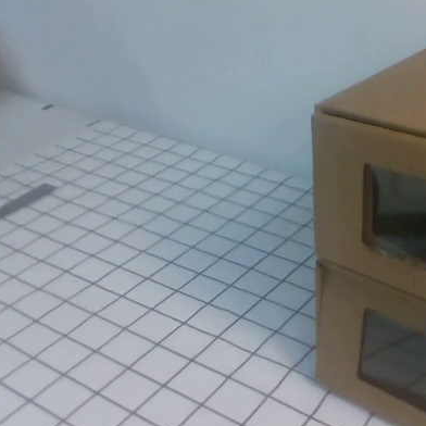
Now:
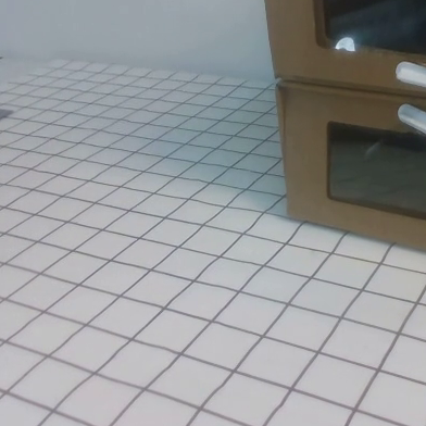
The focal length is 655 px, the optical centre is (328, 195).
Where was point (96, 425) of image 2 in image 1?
out of view
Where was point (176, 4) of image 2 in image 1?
[229, 93]
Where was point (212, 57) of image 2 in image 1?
[258, 146]
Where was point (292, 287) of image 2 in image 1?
out of view
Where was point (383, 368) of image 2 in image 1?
out of view
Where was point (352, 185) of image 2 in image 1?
[383, 372]
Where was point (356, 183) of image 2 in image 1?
[388, 371]
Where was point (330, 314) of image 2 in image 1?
out of view
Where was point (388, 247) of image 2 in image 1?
out of view
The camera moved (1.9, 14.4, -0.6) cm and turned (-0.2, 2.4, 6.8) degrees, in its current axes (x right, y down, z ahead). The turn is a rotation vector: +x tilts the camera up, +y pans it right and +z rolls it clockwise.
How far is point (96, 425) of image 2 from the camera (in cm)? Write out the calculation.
Same point in image 1: out of view, so can't triangulate
Depth ≈ 38.5 cm
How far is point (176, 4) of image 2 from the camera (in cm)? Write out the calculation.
Same point in image 1: (229, 93)
Lens distortion: small
With the camera's turn undone = (229, 93) rotated by (0.2, -2.4, -6.8) degrees = (189, 104)
Shift in y = 104 - 4 = 100 px
Pixels from centre = 104 - 195 = -91 px
Depth = (focal length · move down - pixels from centre · move ahead) / shift = (655 · 14.4 - (-91) · (-0.6)) / 100 = (9432 - 54.6) / 100 = 9377.4 / 100 = 93.8 cm
